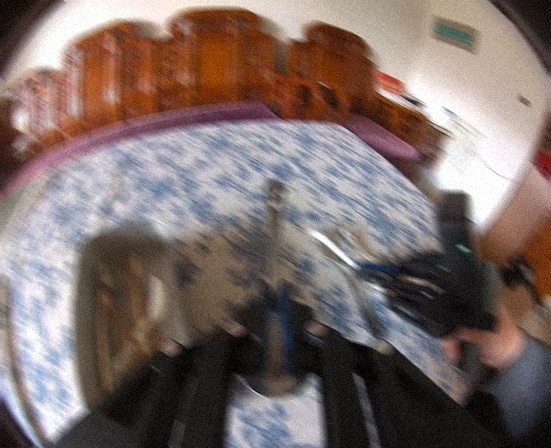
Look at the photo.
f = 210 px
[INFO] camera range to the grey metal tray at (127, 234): 211 millimetres
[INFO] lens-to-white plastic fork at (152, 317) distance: 180 millimetres
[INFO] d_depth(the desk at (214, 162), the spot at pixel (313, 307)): 167 millimetres
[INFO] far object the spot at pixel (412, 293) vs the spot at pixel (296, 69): the spot at pixel (296, 69)
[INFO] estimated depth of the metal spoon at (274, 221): 152 millimetres
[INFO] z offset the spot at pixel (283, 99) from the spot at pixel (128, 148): 473 millimetres
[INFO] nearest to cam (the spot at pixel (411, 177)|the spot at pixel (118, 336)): the spot at pixel (118, 336)
